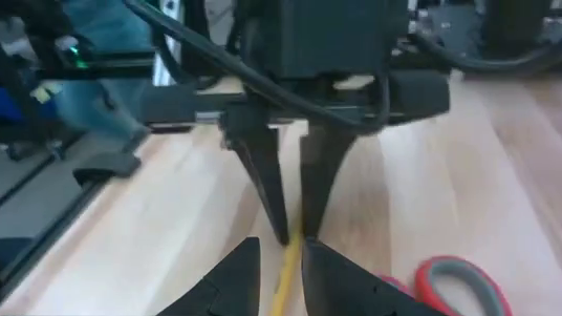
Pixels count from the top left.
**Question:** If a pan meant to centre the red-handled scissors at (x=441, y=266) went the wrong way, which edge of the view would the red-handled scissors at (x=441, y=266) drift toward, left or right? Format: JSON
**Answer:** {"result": "right"}

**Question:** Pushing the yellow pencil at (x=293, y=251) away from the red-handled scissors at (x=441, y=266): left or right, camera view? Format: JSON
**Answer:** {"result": "left"}

